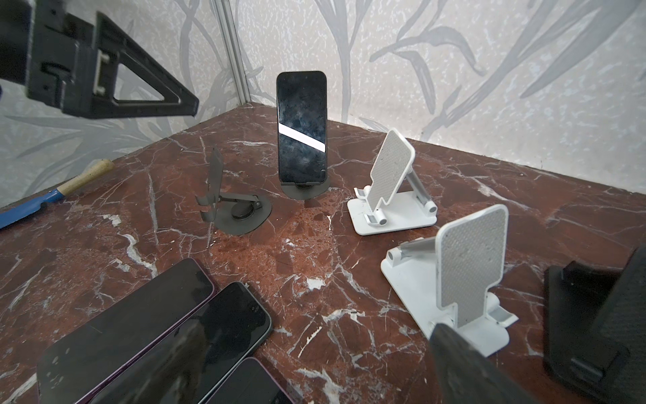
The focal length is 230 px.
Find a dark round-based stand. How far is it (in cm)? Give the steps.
Location: (301, 192)
Edge pixels: (284, 193), (329, 186)
Size in pixels = sqrt((329 - 284)^2 + (193 - 186)^2) = 46 px
Physical size ≈ 7.4 cm
Depth = focal length * physical size / size in pixels = 230 * 7.4 / 46 = 37.0 cm
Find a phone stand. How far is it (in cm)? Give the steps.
Location: (398, 205)
Edge pixels: (347, 202), (416, 175)
Size in pixels = sqrt((416 - 347)^2 + (202 - 175)^2) = 74 px
Physical size ≈ 10.1 cm
Depth = focal length * physical size / size in pixels = 230 * 10.1 / 74 = 31.4 cm
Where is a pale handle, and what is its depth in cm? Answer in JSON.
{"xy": [104, 166], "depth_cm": 43.1}
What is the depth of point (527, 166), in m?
0.381
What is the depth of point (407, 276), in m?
0.242
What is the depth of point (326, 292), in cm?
24.6
